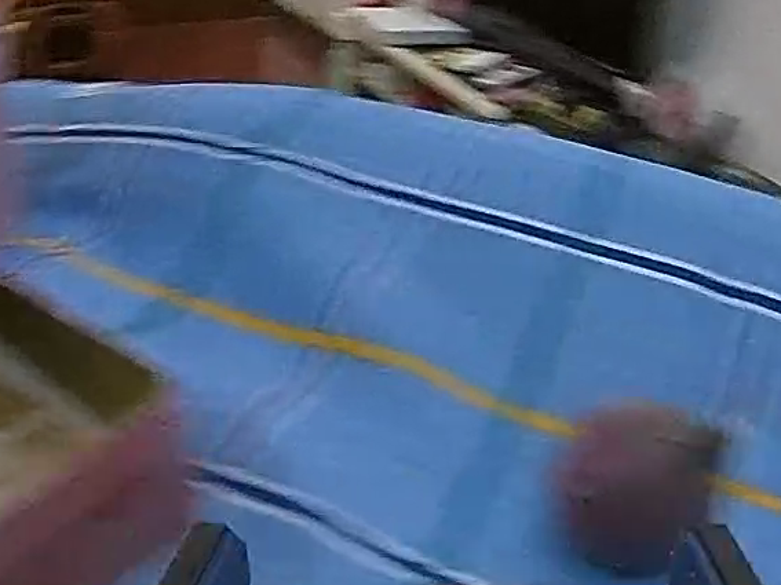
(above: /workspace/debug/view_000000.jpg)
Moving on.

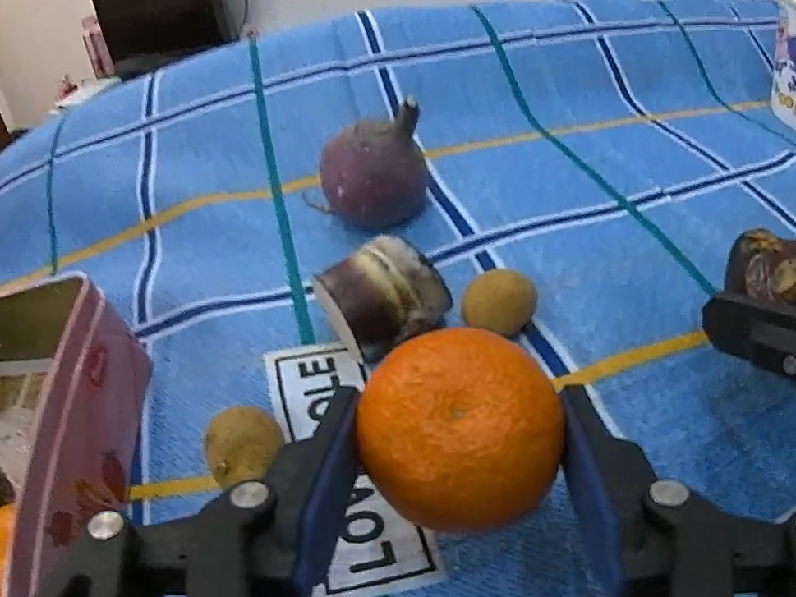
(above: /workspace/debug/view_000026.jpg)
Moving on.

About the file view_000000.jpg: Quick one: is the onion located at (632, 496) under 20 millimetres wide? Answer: No.
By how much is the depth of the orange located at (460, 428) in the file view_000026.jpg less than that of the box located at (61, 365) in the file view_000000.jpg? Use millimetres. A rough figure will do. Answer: 177
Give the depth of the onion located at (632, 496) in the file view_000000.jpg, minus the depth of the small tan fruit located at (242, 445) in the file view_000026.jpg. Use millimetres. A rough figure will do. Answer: 97
